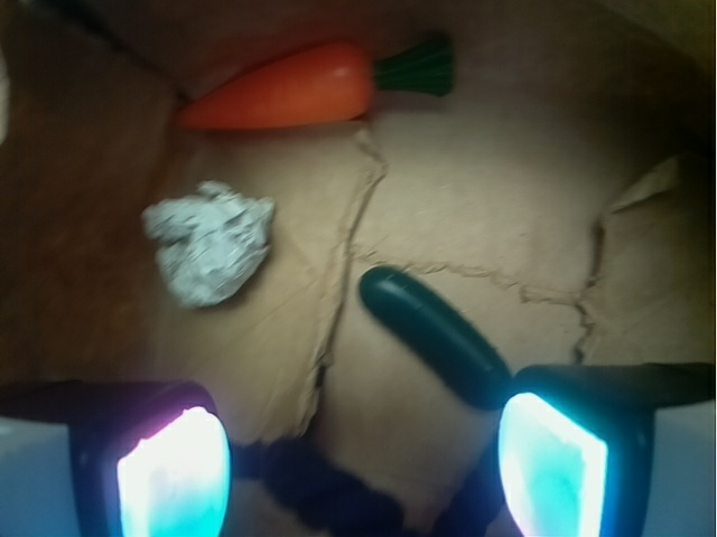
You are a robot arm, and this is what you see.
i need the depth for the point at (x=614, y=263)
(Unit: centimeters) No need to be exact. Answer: The estimated depth of the point at (x=614, y=263) from the camera is 16 cm.
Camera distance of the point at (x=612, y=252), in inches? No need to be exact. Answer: From the viewpoint of this photo, the point at (x=612, y=252) is 6 in away.
